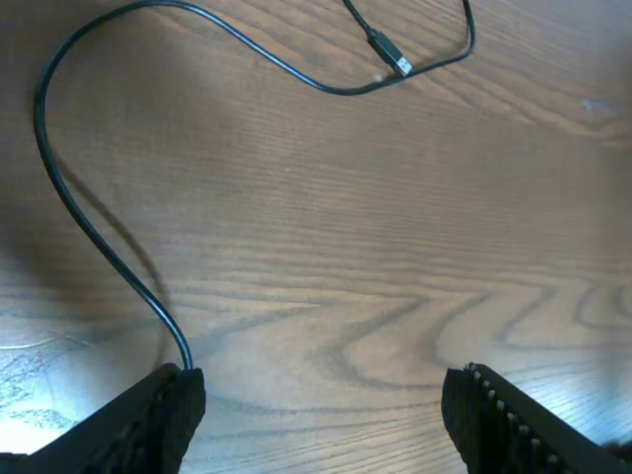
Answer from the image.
depth check: point (576, 62) vs point (249, 177), which is farther
point (576, 62)
What distance is point (406, 282) from the camera at in cm?
35.6 cm
Is point (552, 161) set back farther from the camera than point (321, 291)?
yes
Say how much deeper point (431, 38) sits than point (165, 95). (Unit: cm)
12.0 cm
What's the as-the-crow-flies distance from point (165, 95) to point (552, 161) in cm?
41.6 cm
